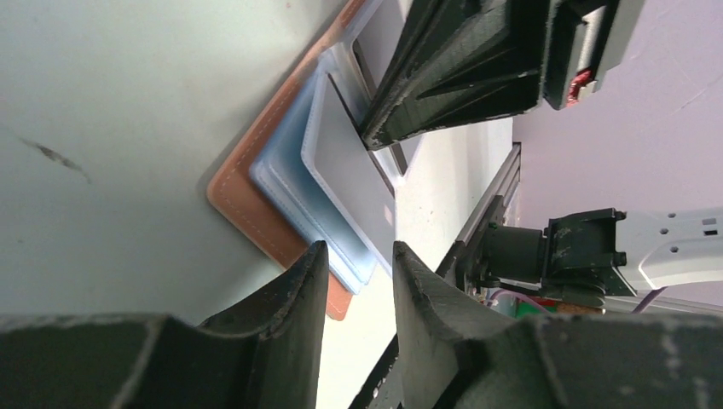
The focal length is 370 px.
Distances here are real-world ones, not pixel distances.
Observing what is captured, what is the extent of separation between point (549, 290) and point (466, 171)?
0.151m

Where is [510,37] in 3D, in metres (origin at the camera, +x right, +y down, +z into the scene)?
(0.058, -0.067, 0.145)

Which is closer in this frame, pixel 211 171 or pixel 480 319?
pixel 480 319

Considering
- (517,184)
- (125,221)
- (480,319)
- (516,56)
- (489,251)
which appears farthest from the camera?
(517,184)

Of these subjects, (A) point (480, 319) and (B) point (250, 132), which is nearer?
(A) point (480, 319)

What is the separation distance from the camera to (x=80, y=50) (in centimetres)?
8.3

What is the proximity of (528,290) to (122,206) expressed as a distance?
16.48 inches

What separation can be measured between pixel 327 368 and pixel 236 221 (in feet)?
0.332

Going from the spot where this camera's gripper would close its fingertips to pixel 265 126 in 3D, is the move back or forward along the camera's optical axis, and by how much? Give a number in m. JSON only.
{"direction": "back", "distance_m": 0.018}

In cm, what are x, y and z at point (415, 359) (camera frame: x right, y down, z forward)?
(1.2, 3.4, 8.0)

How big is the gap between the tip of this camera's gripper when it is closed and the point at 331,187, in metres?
0.031

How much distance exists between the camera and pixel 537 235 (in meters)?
0.405

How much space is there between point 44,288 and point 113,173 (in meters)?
0.030

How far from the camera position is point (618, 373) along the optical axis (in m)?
0.030

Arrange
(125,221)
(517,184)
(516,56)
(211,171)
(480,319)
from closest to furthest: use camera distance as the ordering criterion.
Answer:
(480,319)
(125,221)
(211,171)
(516,56)
(517,184)

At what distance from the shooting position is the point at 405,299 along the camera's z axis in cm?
9.8

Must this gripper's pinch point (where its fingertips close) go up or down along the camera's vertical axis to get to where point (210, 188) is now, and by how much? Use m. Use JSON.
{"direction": "up", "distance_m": 0.023}

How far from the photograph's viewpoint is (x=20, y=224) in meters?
0.076

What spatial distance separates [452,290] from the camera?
0.307 feet

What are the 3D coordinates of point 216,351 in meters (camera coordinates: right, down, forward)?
(-0.018, 0.017, 0.044)

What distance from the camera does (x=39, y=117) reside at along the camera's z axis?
78 mm

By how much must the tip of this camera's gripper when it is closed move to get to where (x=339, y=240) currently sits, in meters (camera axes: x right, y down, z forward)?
(-0.009, -0.002, 0.015)

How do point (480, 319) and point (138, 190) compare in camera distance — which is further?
point (138, 190)

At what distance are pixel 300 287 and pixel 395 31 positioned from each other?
6.13 inches

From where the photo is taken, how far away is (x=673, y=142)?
1.851 feet

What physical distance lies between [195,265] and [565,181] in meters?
0.699

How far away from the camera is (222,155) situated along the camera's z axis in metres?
0.119
